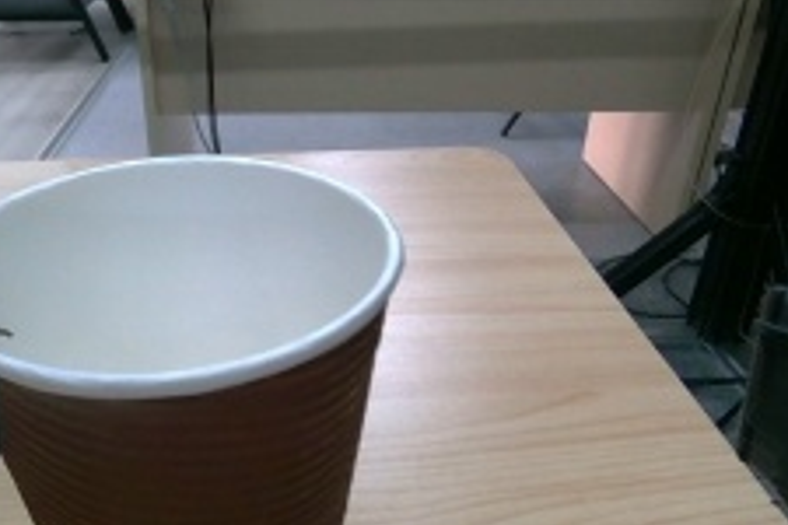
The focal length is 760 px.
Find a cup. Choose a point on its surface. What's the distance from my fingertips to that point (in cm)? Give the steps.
Where the fingertips would meet: at (362, 309), depth ≈ 11.2 cm
Cup: at (183, 274), depth ≈ 19.6 cm
Forward = object depth - fingertip depth = 19.6 - 11.2 = 8.4 cm
Right of the fingertips ≈ -3.9 cm
Down from the fingertips ≈ -0.4 cm
Straight-line distance = sqrt(forward^2 + right^2 + down^2) = sqrt(8.4^2 + (-3.9)^2 + (-0.4)^2) = 9.3 cm
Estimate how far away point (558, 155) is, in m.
2.25
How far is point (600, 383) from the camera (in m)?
0.28
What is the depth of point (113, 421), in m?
0.12
